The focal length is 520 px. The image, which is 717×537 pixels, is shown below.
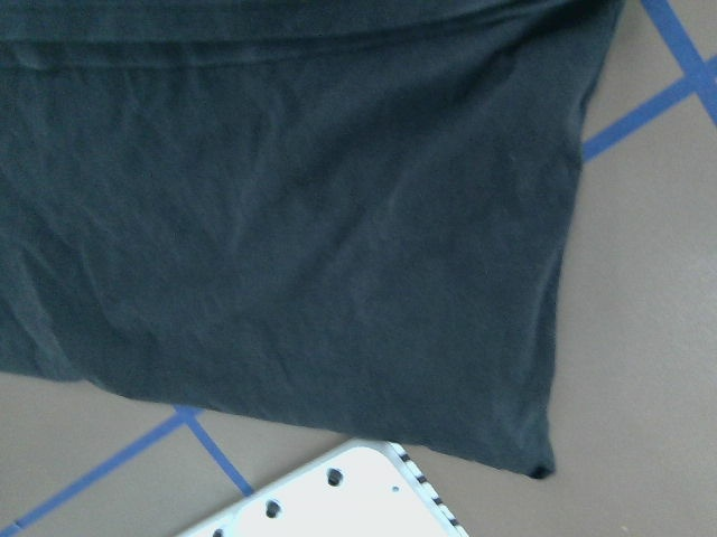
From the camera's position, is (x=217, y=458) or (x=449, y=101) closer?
(x=449, y=101)

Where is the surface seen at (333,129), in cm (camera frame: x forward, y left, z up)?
(30.1, 1.5, 8.0)

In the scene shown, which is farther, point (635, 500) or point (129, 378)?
point (129, 378)

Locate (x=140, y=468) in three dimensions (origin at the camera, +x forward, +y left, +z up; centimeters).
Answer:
(40.7, 17.3, -15.9)

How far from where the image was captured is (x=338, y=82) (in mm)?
293

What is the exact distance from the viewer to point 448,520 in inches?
13.88

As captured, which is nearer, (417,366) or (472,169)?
(472,169)

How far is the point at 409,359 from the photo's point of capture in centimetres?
32.0

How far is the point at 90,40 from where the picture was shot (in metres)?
0.312

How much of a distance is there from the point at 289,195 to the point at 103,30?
14.7 cm

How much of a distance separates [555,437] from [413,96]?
22.8 centimetres

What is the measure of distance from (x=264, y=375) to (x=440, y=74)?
220 mm

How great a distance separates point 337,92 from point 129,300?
204 mm

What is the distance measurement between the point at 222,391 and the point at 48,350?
0.469ft

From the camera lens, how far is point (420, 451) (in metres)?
0.349

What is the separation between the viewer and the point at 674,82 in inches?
10.38

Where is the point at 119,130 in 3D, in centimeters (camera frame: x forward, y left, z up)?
(33.0, 15.4, 8.7)

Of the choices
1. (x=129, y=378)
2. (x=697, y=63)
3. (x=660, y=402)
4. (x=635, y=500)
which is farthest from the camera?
(x=129, y=378)

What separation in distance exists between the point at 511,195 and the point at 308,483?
23.6 centimetres

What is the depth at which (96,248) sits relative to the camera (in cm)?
35.8

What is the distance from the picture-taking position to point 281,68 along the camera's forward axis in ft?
0.979

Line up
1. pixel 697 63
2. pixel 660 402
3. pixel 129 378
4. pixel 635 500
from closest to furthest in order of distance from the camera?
1. pixel 697 63
2. pixel 660 402
3. pixel 635 500
4. pixel 129 378

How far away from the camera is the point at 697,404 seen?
0.997ft
